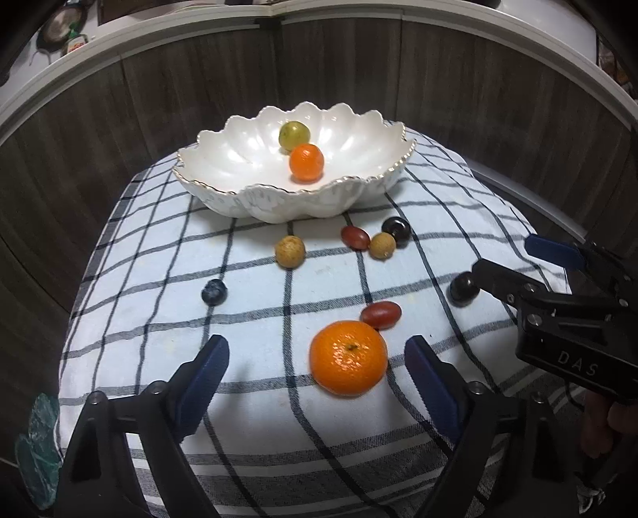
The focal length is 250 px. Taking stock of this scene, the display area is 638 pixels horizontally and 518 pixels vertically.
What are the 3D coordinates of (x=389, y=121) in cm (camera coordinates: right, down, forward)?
(16.2, -32.6, 44.5)

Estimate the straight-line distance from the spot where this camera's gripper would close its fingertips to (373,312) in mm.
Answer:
50

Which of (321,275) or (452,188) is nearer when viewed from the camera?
(321,275)

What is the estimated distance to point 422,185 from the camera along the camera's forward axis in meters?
0.283

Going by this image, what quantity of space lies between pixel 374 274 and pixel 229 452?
0.173 metres

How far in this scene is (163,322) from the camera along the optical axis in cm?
17.5

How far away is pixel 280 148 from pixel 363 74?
1.155 ft

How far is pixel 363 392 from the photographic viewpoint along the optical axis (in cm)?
12.5

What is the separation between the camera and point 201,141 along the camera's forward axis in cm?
28.2

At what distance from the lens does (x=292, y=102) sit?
0.624m

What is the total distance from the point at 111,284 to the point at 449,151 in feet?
1.747

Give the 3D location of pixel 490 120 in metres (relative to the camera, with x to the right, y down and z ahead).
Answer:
(0.377, -0.323, 0.349)

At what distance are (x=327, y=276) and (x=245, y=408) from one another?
0.394 ft

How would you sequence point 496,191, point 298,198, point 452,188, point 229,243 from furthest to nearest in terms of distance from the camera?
point 496,191, point 452,188, point 229,243, point 298,198

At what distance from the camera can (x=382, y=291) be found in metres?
0.188

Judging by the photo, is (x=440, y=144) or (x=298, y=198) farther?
(x=440, y=144)

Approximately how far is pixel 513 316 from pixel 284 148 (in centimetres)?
35.4

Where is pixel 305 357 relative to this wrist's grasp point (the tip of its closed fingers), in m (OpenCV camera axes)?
(-0.006, 0.023, 0.026)

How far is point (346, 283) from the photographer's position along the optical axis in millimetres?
195

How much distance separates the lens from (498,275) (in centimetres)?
11.0

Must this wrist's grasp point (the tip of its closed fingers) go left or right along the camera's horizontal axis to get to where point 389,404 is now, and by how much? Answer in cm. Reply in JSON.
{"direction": "right", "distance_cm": 4.7}

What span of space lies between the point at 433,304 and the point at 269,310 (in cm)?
12.9

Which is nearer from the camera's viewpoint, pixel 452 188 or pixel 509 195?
pixel 452 188

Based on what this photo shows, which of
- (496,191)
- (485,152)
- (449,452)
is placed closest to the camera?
(449,452)

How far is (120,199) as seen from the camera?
0.983 ft

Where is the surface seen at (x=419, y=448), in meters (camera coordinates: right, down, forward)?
(0.064, 0.109, 0.110)

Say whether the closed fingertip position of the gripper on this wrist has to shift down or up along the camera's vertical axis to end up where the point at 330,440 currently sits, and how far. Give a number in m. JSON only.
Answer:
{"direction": "down", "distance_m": 0.066}
